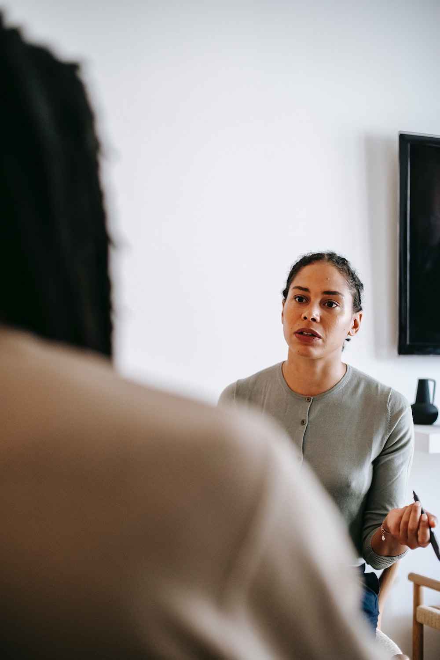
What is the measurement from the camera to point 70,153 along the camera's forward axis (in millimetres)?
336

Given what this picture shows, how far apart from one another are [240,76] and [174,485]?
2.07m

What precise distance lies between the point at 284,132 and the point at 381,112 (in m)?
0.46

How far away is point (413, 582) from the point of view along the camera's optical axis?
211cm

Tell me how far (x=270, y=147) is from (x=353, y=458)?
4.08 ft

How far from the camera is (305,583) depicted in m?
0.27

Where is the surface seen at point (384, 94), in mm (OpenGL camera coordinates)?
(678, 972, -2293)

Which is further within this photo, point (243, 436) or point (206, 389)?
point (206, 389)

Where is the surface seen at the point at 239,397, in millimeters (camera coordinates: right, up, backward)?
(57, -197, -1614)

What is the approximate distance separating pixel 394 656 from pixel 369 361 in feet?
3.85

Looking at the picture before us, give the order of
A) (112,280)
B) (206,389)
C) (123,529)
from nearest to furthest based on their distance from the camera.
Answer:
(123,529), (112,280), (206,389)

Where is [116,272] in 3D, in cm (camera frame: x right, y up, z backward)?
(-7, 4, -38)

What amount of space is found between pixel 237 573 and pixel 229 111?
201 cm

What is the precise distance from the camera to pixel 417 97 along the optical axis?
7.72ft

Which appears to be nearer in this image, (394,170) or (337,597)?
(337,597)

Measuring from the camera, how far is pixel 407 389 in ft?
7.60

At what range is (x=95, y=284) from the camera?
0.35 meters

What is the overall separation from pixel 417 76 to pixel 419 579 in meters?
2.02

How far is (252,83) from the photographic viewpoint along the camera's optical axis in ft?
6.82

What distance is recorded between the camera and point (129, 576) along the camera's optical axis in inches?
10.4

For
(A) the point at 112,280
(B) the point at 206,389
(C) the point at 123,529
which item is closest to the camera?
(C) the point at 123,529

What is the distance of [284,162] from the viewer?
2139mm

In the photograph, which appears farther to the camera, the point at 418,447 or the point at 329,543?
the point at 418,447
